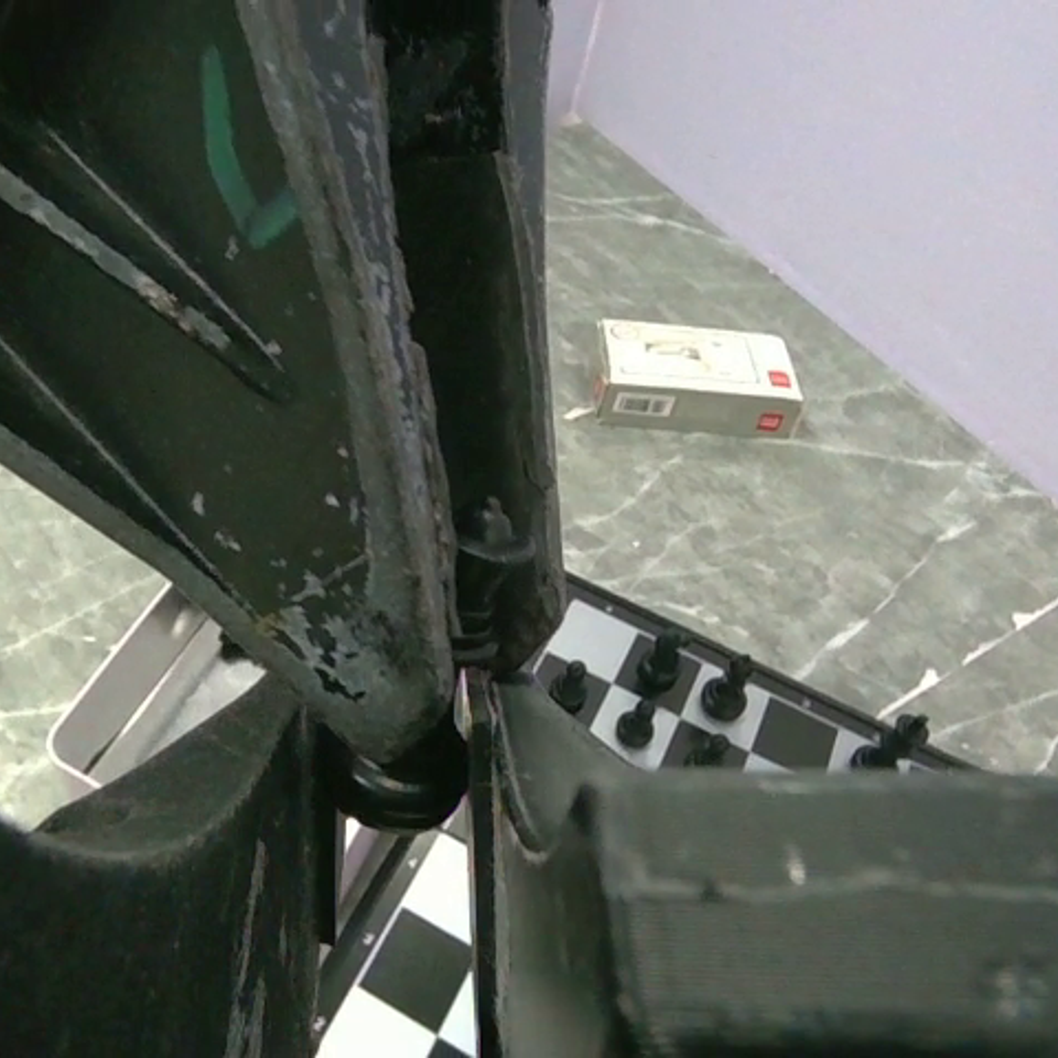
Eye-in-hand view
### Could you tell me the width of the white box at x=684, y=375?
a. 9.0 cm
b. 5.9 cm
b. 5.9 cm

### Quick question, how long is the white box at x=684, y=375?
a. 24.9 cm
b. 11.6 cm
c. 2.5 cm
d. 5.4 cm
b. 11.6 cm

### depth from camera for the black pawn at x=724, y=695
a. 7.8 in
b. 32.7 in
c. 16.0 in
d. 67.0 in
c. 16.0 in

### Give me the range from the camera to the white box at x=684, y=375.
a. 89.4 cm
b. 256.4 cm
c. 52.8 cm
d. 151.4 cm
c. 52.8 cm

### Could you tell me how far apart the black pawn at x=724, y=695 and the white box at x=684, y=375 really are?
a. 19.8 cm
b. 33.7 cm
a. 19.8 cm

